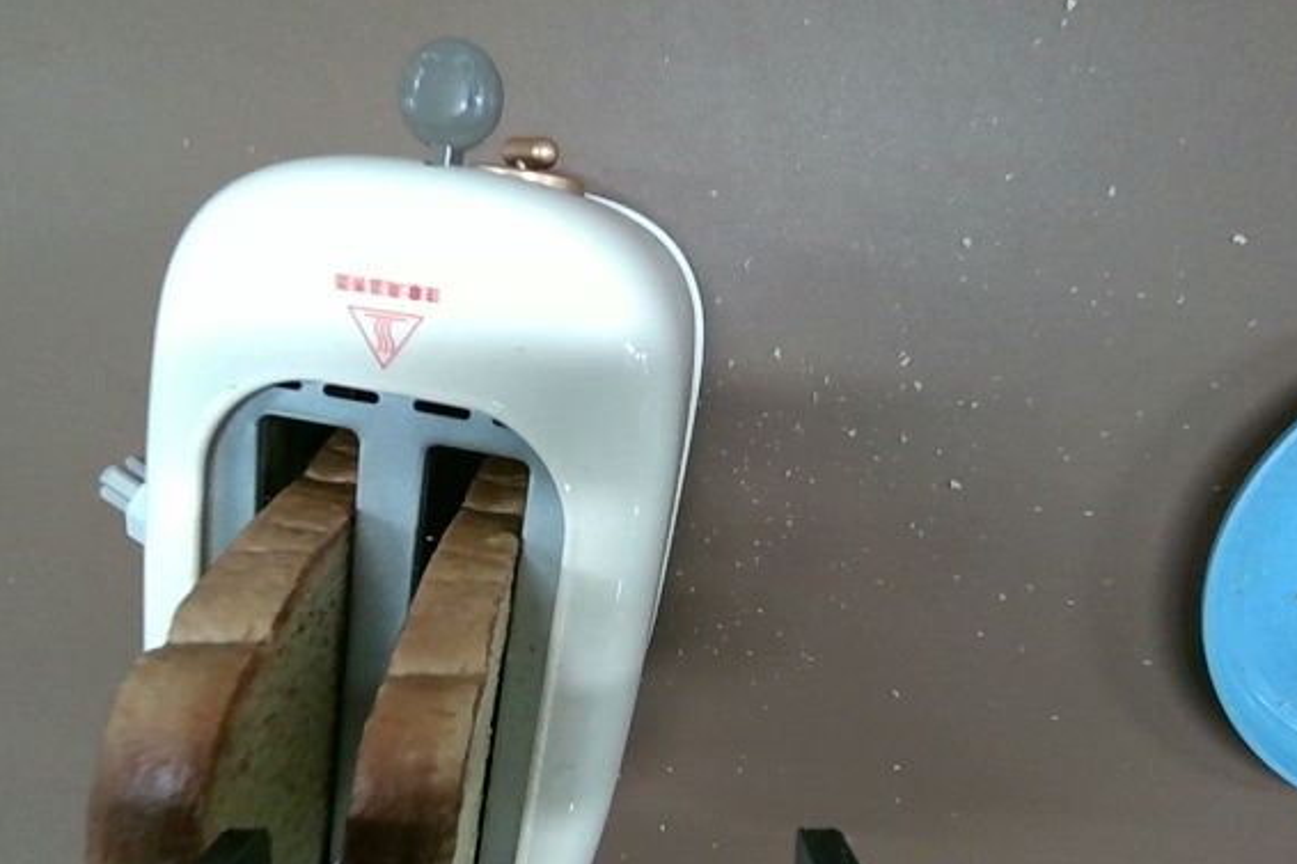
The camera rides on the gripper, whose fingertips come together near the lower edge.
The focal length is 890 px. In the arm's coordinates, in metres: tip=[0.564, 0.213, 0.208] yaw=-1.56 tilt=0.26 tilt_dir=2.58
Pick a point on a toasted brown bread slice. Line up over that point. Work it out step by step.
Toasted brown bread slice: at (221, 732)
Where the gripper would land: (579, 701)
Gap right in the picture ~ -0.055 m
Gap up in the picture ~ 0.025 m, ignoring height (the point only appears below the landing spot because of the viewpoint)
Picture right, in the arm's axes = (cos(yaw), sin(yaw)) = (cos(-1.56), sin(-1.56)) = (0.011, -1.000)
Picture up, in the arm's axes = (-sin(yaw), cos(yaw)) = (1.000, 0.011)
Move = gap right * picture right + gap up * picture up = -0.055 * (0.011, -1.000) + 0.025 * (1.000, 0.011) = (0.024, 0.055) m
Goal = tip + move = (0.564, 0.213) + (0.024, 0.055) = (0.588, 0.268) m
Distance to move = sqrt(0.024**2 + 0.055**2) = 0.060 m
Lined up before the move (within 0.02 m)? 0.060 >= 0.02, so no
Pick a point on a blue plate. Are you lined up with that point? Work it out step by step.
Blue plate: at (1259, 615)
Where the gripper would land: (579, 701)
Gap right in the picture ~ 0.240 m
Gap up in the picture ~ -0.037 m, ignoring height (the point only appears above the landing spot because of the viewpoint)
Picture right, in the arm's axes = (cos(yaw), sin(yaw)) = (cos(-1.56), sin(-1.56)) = (0.011, -1.000)
Picture up, in the arm's axes = (-sin(yaw), cos(yaw)) = (1.000, 0.011)
Move = gap right * picture right + gap up * picture up = 0.240 * (0.011, -1.000) + (-0.037) * (1.000, 0.011) = (-0.034, -0.240) m
Goal = tip + move = (0.564, 0.213) + (-0.034, -0.240) = (0.530, -0.027) m
Distance to move = sqrt((-0.034)**2 + (-0.240)**2) = 0.242 m
Lined up (within 0.02 m)? 0.242 >= 0.02, so no
